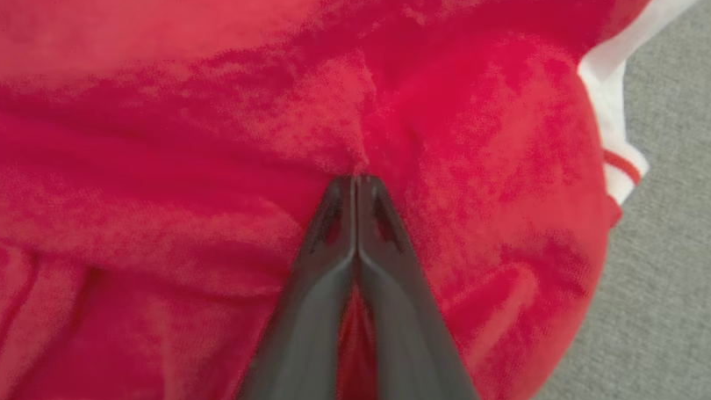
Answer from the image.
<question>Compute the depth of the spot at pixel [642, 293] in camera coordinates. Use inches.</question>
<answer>4.8 inches from the camera.</answer>
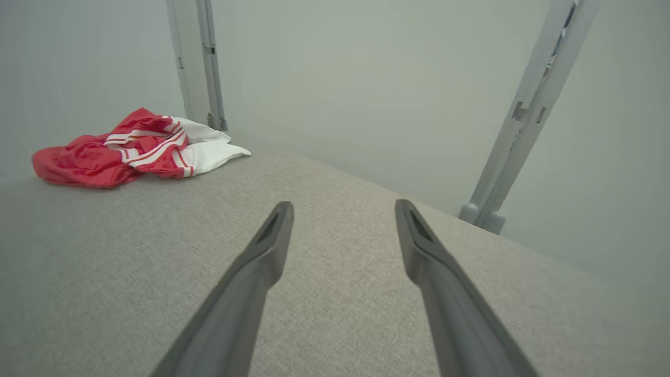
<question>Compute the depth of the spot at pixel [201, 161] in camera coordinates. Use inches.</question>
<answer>15.4 inches from the camera.</answer>
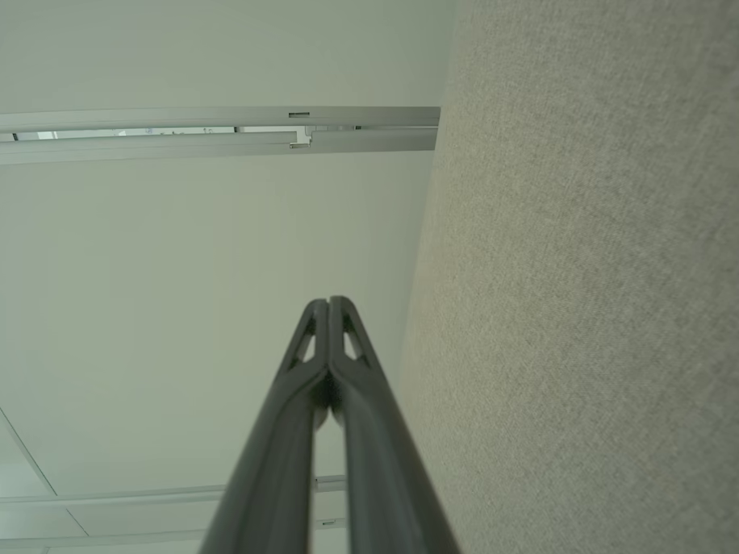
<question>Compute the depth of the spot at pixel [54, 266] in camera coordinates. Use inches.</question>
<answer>24.1 inches from the camera.</answer>
